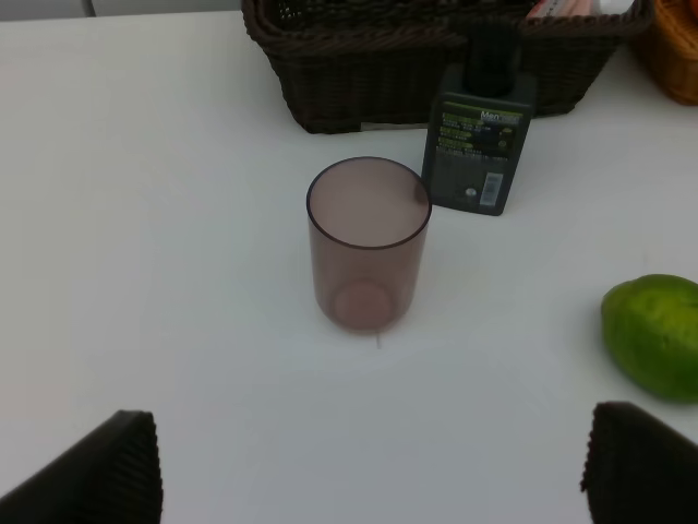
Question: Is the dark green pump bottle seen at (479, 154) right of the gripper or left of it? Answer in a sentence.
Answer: To center on the dark green pump bottle seen at (479, 154), the arm must translate right.

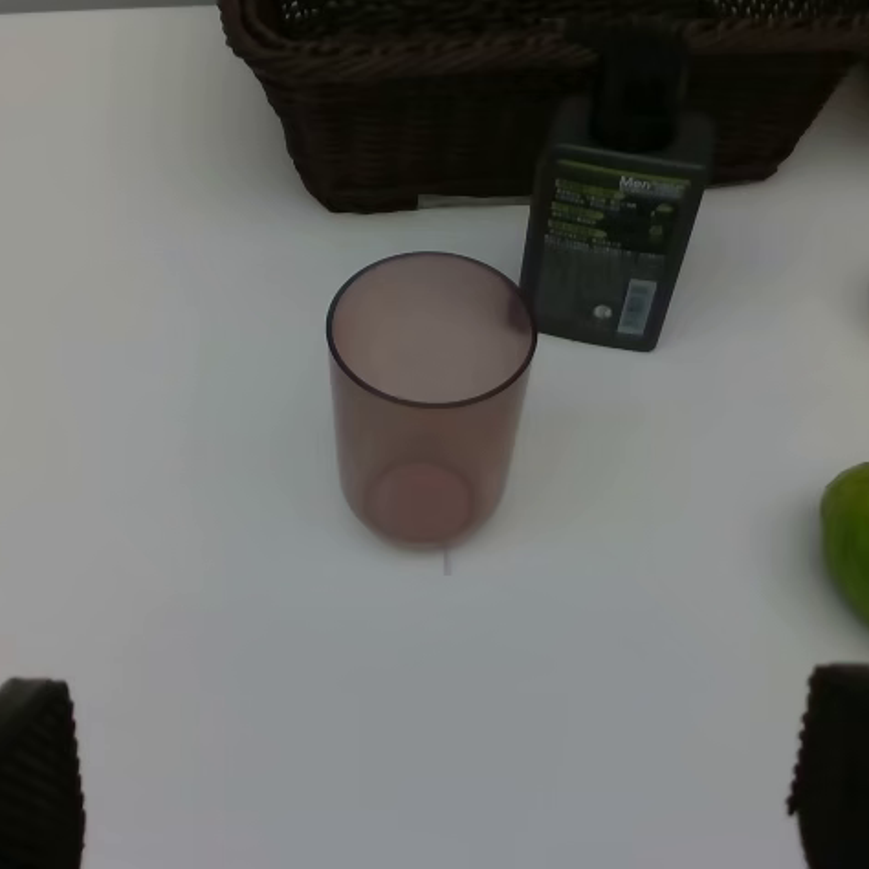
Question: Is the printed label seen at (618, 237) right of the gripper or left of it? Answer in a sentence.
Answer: To center on the printed label seen at (618, 237), the arm must translate right.

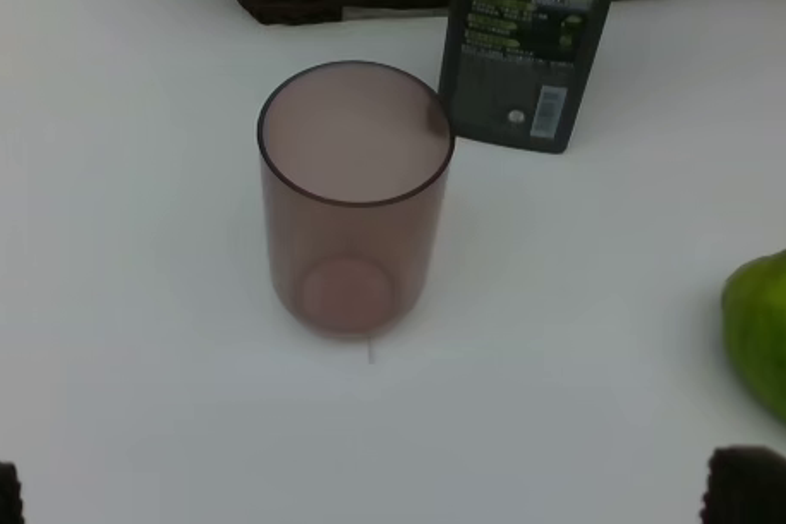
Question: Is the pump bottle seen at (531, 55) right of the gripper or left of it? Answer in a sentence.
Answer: To center on the pump bottle seen at (531, 55), the arm must translate right.

